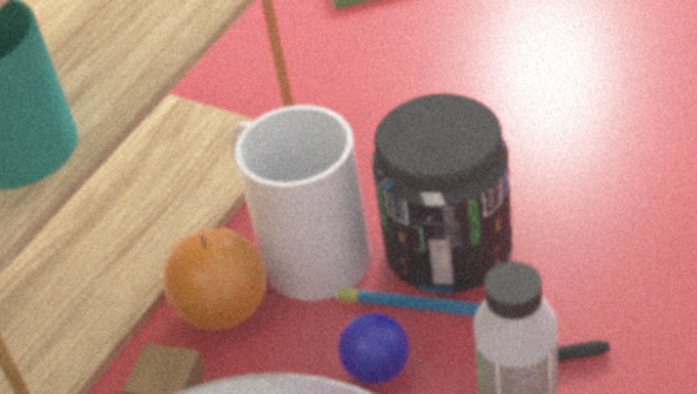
I need to know if the mug at (308,213) is closer than 1000 mm to the camera.
A. Yes B. No

A

Need depth of the jar at (443,192) from the camera.
A. 431 mm B. 1274 mm C. 741 mm D. 251 mm

C

Tell me how far into the scene the surface at (79,339) sits, measured from the camera.
A. 807 mm B. 3140 mm C. 1591 mm

A

What's the straight distance from the jar at (443,192) over to the mug at (308,213)?
A. 83 mm B. 208 mm C. 132 mm

A

